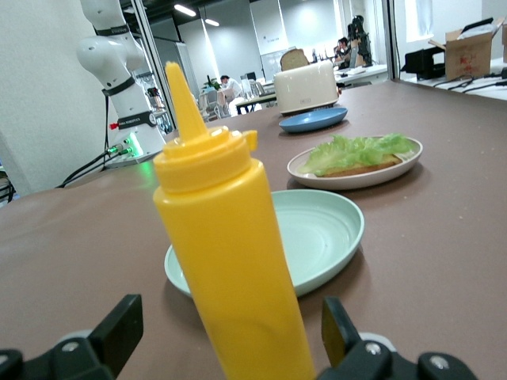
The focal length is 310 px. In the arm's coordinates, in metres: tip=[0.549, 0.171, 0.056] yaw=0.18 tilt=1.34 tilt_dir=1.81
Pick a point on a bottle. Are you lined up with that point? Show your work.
Bottle: at (238, 261)
Going straight down, the gripper lands: below the image
Error right in the image ≈ 0.016 m
Error up in the image ≈ -0.035 m (measured in the arm's xy plane; from this camera angle, the point appears above the landing spot)
Image right, in the arm's axes = (cos(yaw), sin(yaw)) = (cos(0.18), sin(0.18)) = (0.984, 0.179)
Image up, in the arm's axes = (-sin(yaw), cos(yaw)) = (-0.179, 0.984)
Move = error right * image right + error up * image up = 0.016 * (0.984, 0.179) + (-0.035) * (-0.179, 0.984) = (0.022, -0.032) m
Target = tip + move = (0.549, 0.171) + (0.022, -0.032) = (0.571, 0.139) m
Length of the move = sqrt(0.022^2 + (-0.032)^2) = 0.039 m
Lined up (within 0.02 m)? 0.039 >= 0.02, so no
